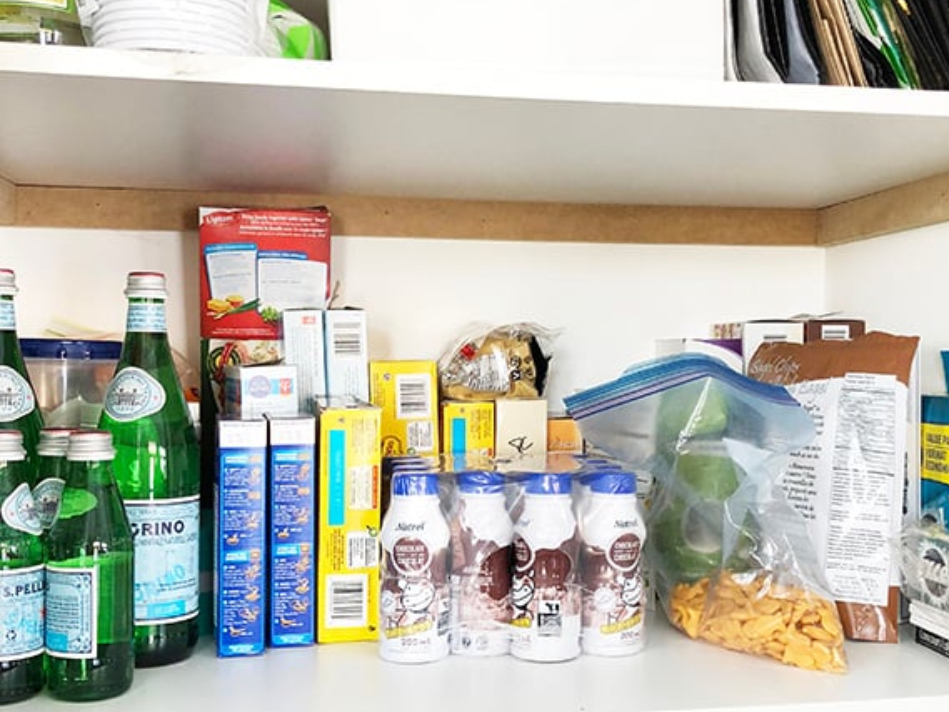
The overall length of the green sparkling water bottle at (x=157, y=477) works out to 26 cm.
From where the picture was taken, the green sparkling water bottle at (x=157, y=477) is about 104 cm away.
